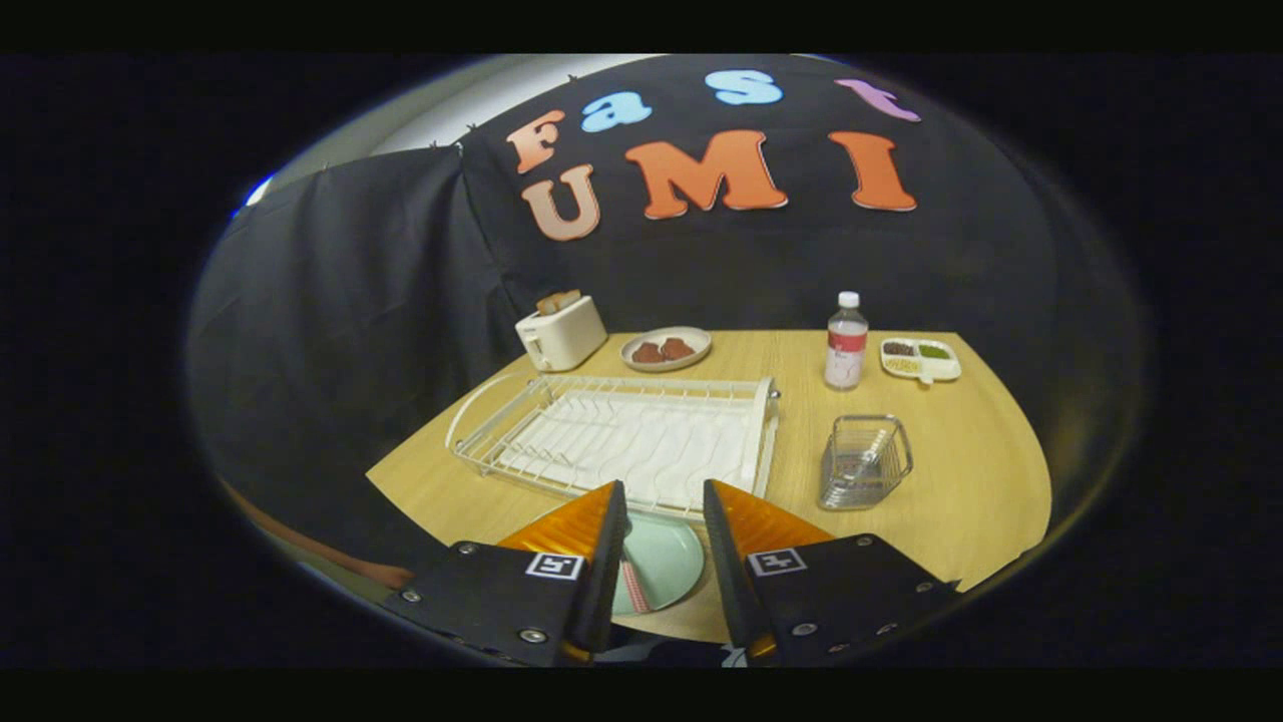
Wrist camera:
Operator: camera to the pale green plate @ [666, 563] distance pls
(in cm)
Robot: I'd say 24.4cm.
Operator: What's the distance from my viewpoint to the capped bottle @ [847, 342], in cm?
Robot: Depth: 36.5cm.
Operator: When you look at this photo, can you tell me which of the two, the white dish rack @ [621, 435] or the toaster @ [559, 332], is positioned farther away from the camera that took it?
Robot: My answer is the toaster.
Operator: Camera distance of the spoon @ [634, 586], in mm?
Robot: That's 228mm.
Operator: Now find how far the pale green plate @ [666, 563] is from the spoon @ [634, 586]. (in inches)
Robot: roughly 1.5in
